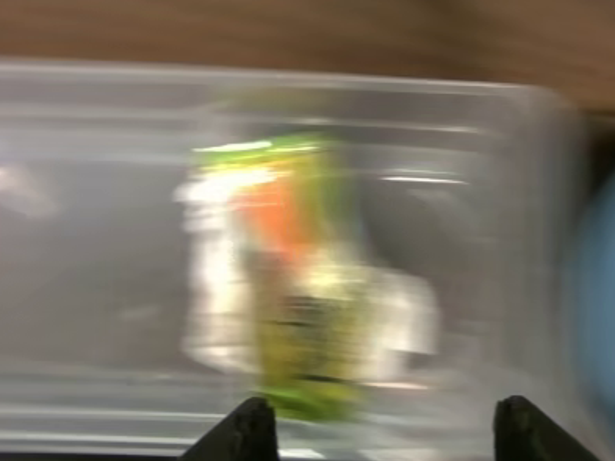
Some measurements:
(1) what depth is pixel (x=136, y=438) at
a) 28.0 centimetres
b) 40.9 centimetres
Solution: a)
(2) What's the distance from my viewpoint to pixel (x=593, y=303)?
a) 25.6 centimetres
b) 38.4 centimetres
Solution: a)
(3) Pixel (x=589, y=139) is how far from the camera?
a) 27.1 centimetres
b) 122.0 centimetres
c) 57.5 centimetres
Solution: a)
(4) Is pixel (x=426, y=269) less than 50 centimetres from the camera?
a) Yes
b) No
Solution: a)
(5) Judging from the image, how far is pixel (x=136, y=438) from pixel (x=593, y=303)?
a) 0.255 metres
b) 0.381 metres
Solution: a)
